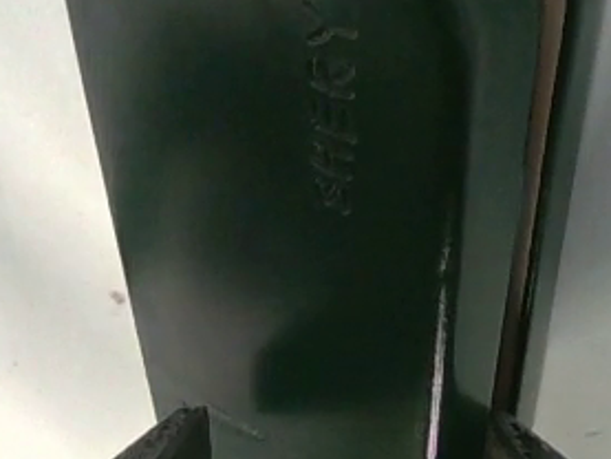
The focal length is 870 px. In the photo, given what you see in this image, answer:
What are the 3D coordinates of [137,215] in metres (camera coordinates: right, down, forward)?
(-0.029, -0.002, 0.152)

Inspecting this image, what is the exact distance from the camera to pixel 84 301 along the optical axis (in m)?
0.23

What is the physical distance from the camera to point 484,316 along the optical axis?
116 mm

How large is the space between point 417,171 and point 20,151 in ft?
0.44

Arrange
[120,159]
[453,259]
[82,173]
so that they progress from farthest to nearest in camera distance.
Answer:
1. [82,173]
2. [120,159]
3. [453,259]

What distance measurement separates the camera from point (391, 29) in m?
0.10

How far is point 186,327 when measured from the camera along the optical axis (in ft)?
0.51

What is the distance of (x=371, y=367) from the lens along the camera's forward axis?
0.406 ft

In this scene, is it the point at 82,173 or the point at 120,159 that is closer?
the point at 120,159

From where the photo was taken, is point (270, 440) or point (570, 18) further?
point (270, 440)

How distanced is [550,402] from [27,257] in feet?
0.48

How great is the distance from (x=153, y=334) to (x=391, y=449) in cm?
5.8

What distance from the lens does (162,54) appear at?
12.8cm

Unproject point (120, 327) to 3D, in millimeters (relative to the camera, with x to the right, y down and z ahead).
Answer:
(-48, 26, 226)

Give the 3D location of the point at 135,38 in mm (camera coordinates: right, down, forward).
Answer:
(-25, -27, 131)

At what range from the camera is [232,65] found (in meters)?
0.12

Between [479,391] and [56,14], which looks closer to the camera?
[479,391]

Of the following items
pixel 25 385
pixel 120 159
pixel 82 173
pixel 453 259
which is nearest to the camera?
pixel 453 259

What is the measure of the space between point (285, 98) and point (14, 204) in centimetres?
13.2

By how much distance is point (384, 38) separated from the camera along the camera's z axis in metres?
0.10

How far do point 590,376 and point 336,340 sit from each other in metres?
0.05

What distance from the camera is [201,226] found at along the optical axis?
0.457ft

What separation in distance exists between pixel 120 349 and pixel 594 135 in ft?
0.49
